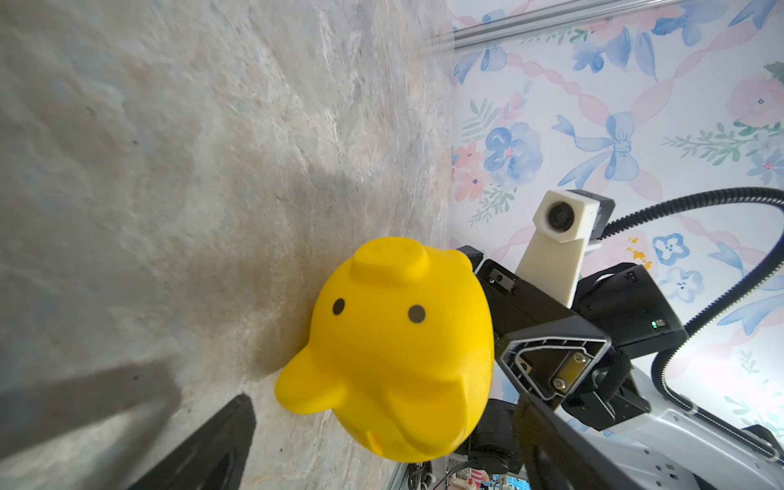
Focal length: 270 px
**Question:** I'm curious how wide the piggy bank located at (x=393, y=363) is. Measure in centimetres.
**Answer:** 8.4 cm

